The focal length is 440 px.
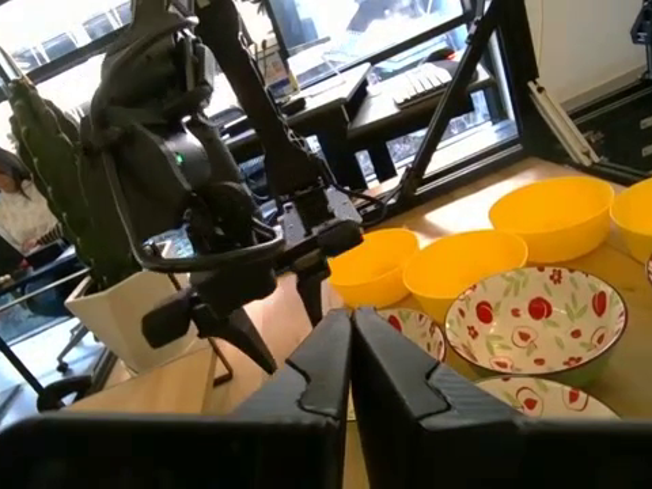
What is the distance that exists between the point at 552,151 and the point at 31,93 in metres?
0.682

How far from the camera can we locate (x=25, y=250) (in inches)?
80.20

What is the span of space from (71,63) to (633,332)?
3307 millimetres

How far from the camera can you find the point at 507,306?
36.2 cm

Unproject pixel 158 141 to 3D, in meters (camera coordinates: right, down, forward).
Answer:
(-0.107, -0.065, 0.276)

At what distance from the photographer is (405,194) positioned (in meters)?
0.689

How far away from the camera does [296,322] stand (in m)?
0.540

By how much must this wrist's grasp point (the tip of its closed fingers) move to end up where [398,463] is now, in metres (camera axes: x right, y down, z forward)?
(0.005, 0.013, -0.044)

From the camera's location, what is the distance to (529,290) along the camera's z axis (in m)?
0.357

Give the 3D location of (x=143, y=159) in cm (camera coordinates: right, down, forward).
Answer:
(-11.7, -5.4, 27.7)

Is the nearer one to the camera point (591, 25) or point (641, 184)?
point (641, 184)

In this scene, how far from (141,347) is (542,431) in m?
0.523

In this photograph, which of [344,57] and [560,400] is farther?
[344,57]

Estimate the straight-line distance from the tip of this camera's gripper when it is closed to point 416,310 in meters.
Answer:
0.332

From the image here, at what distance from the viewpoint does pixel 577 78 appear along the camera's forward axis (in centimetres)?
292.4

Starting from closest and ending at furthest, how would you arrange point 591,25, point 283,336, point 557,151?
point 283,336 → point 557,151 → point 591,25

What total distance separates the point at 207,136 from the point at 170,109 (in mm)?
31

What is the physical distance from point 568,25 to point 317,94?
234.1 cm

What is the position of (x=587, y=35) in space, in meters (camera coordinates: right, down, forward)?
(1.645, -1.316, 2.822)

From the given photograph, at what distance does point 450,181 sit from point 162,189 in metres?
0.509

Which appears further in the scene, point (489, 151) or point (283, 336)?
point (489, 151)

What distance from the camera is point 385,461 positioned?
0.073 m

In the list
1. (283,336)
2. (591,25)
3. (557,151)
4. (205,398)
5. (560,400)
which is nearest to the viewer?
(560,400)

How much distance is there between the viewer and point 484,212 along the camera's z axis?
0.597 metres

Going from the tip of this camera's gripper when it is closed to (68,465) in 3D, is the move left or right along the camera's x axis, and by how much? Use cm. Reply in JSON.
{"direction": "left", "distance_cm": 2.7}

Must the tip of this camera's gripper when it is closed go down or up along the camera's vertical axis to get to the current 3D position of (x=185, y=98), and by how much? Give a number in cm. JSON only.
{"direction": "up", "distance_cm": 12.1}

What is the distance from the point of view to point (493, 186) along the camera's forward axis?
656 mm
